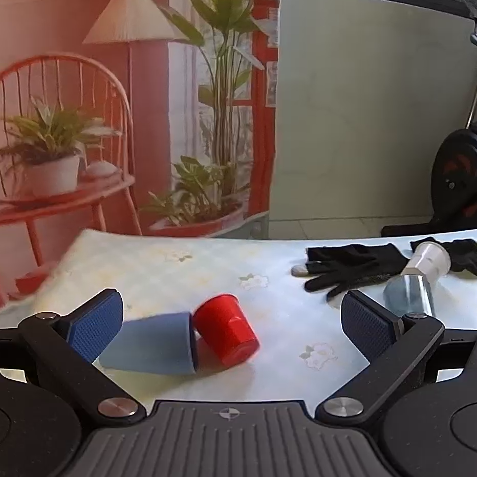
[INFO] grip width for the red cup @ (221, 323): 52mm
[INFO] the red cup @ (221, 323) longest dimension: 81mm
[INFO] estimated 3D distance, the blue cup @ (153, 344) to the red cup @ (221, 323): 80mm
